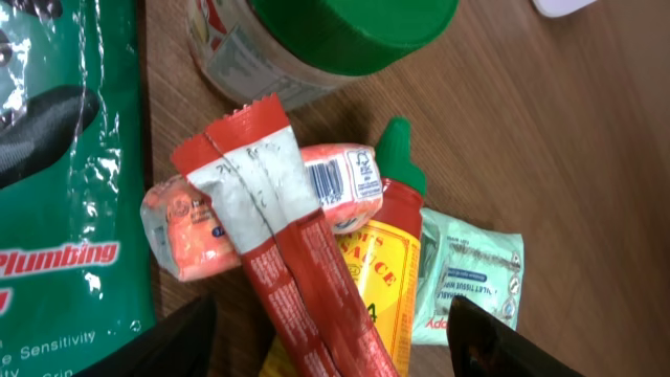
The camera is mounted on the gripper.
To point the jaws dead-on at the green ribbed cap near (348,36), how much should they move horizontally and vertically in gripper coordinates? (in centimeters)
Right 0.4 cm, up 7.0 cm.
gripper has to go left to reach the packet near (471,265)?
Nope.
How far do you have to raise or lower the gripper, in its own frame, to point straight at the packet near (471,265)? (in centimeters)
Down 5.4 cm.
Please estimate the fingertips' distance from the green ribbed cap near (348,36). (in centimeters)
7.3 cm.
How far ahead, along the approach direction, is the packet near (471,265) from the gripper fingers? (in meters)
0.092 m.
